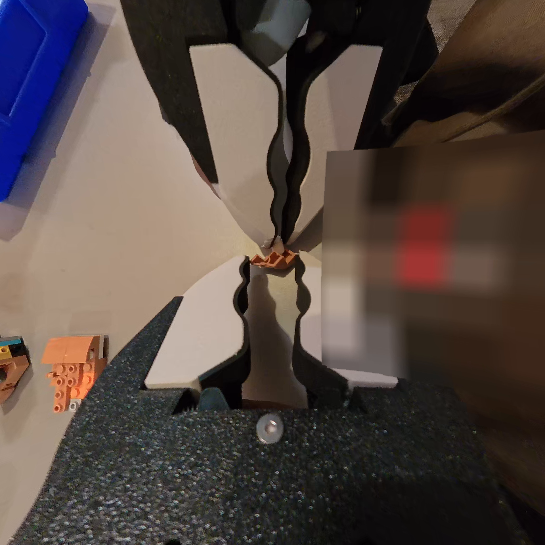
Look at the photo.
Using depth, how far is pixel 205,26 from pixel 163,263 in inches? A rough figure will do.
5 in
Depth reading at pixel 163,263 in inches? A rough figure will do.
Its depth is about 7 in.
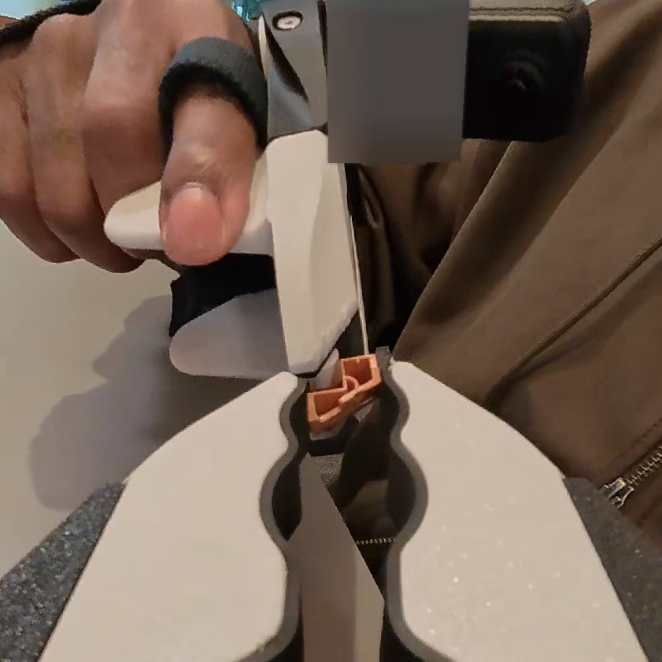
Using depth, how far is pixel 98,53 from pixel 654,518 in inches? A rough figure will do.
10 in
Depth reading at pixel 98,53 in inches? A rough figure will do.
Its depth is about 8 in.
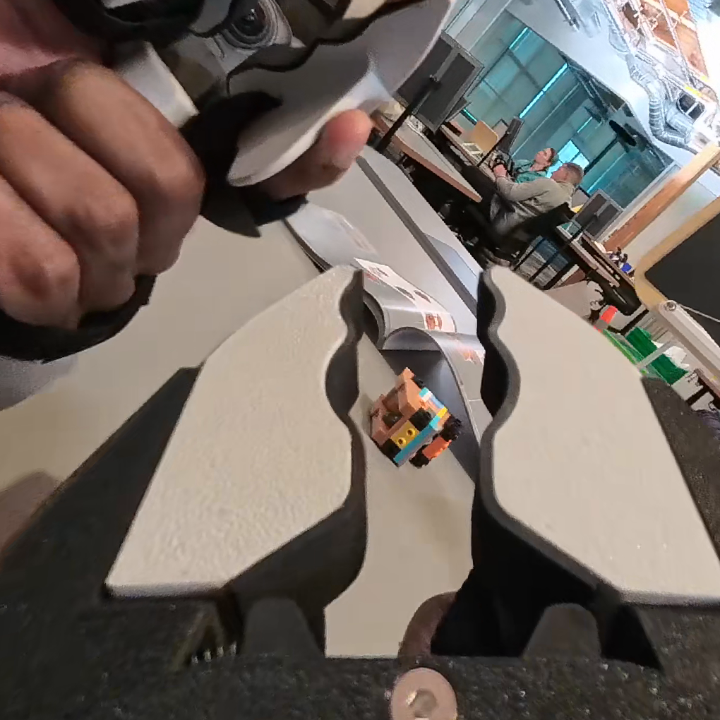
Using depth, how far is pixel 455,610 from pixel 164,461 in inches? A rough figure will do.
8 in
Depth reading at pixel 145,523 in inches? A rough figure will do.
Its depth is about 3 in.
